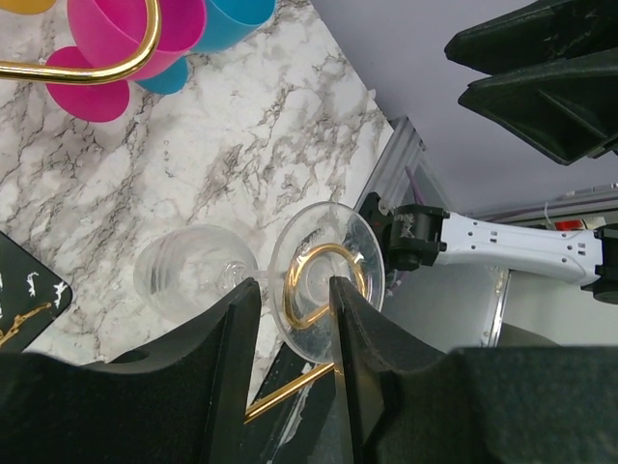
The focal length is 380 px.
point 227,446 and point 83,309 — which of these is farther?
point 83,309

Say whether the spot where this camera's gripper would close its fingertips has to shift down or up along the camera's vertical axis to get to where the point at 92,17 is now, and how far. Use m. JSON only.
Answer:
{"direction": "up", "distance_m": 0.159}

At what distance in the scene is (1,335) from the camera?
29.3 centimetres

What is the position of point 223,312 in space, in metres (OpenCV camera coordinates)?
(-0.024, 0.020, 0.103)

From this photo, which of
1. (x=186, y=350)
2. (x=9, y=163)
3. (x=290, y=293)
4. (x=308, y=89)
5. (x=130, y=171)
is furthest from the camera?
(x=308, y=89)

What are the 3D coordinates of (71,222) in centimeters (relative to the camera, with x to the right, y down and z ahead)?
(-22.5, -1.3, 35.0)

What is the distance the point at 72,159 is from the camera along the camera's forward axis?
1.169 feet

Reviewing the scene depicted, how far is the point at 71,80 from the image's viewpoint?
0.357 feet

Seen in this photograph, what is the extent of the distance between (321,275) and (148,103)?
34.6 centimetres

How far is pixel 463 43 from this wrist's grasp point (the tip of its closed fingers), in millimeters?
162

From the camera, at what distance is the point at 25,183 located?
329mm

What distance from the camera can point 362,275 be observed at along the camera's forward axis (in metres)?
0.184

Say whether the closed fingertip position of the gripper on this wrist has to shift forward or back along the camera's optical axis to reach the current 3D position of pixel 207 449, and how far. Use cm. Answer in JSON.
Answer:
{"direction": "back", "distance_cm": 7.7}

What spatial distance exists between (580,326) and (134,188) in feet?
8.277

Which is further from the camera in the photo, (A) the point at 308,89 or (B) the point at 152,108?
(A) the point at 308,89

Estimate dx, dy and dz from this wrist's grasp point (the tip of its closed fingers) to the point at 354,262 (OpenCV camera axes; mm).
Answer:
(27, -6, 32)

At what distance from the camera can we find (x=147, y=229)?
1.302ft

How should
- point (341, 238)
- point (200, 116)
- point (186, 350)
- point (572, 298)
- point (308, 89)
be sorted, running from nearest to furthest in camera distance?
1. point (186, 350)
2. point (341, 238)
3. point (200, 116)
4. point (308, 89)
5. point (572, 298)

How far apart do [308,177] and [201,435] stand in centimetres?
51.3

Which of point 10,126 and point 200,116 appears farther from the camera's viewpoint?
point 200,116

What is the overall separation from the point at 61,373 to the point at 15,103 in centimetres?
40.2

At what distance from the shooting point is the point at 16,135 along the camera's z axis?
32.8 cm

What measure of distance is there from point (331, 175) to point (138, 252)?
31.9 cm

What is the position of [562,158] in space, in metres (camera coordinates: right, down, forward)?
(0.141, -0.044, 0.211)

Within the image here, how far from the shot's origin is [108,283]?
36.6 centimetres

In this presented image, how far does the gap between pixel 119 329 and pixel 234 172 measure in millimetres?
223

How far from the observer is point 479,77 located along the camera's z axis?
0.632 meters
